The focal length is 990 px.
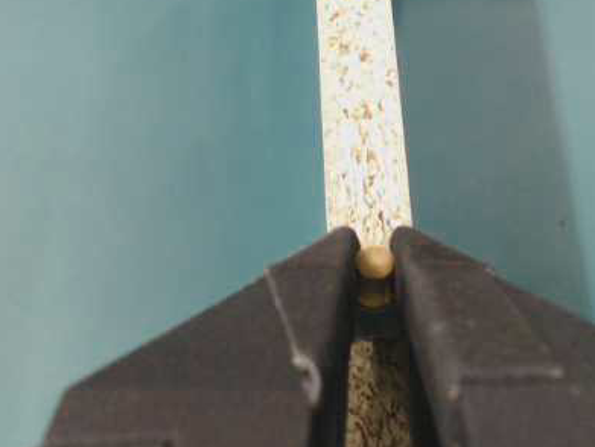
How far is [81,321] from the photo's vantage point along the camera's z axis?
8.89 inches

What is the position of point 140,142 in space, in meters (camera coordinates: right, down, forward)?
(-0.038, -0.020, 0.241)

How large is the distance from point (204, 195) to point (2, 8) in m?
0.078

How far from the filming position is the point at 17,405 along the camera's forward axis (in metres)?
0.221

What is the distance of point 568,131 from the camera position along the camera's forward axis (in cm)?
22.3

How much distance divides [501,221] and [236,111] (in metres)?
0.069

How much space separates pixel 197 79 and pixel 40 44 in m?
0.043

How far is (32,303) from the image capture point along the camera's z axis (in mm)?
230

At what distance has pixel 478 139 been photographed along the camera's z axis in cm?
22.6

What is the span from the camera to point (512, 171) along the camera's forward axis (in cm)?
22.1

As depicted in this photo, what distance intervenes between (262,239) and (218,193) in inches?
0.64

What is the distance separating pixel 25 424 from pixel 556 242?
122mm

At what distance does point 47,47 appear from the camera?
0.254 m

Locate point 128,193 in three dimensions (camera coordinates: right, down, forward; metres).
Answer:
(-0.040, -0.007, 0.236)

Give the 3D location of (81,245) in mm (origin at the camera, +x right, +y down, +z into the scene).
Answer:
(-50, 5, 233)

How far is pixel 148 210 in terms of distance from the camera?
23.4 centimetres

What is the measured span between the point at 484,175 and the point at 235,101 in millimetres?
64

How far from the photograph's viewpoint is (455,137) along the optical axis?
22.7 cm
